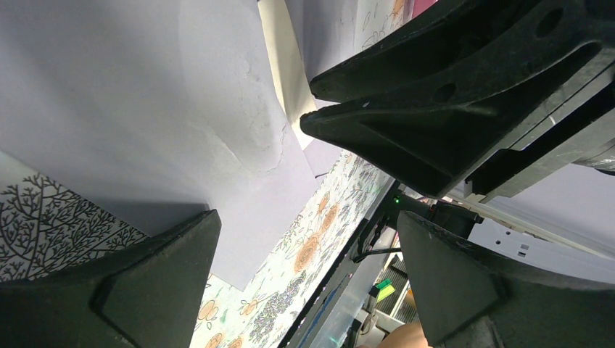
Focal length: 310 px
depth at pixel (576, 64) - 3.0 inches.
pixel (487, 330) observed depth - 2.9 inches.
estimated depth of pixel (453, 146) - 5.3 inches.
